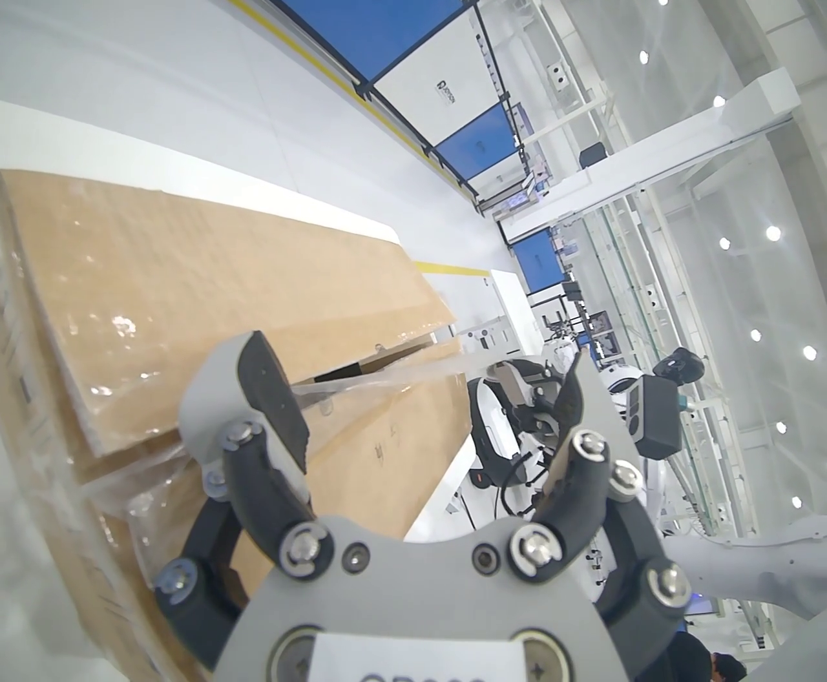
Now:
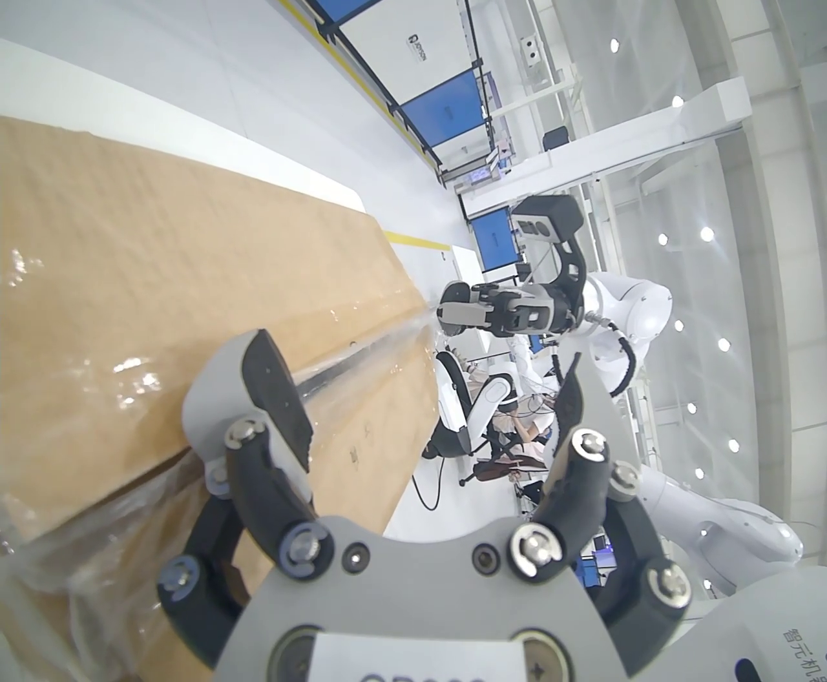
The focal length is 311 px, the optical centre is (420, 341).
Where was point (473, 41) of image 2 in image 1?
[499, 77]
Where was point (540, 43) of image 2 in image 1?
[567, 67]
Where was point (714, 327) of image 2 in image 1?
[796, 334]
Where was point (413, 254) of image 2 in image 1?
[454, 282]
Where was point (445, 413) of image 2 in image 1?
[496, 439]
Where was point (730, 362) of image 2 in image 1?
[819, 372]
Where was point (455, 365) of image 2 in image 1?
[502, 392]
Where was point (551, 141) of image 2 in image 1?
[588, 159]
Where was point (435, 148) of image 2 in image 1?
[471, 181]
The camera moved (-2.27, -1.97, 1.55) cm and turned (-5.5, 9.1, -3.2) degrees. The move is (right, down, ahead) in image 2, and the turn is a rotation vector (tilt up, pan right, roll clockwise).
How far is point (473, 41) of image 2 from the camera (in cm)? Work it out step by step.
Match in image 1: (499, 77)
Lens distortion: too large to triangulate
Depth ≈ 284.3 cm
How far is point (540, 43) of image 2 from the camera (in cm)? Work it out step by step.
Match in image 1: (567, 67)
Lens distortion: too large to triangulate
Depth ≈ 454.8 cm
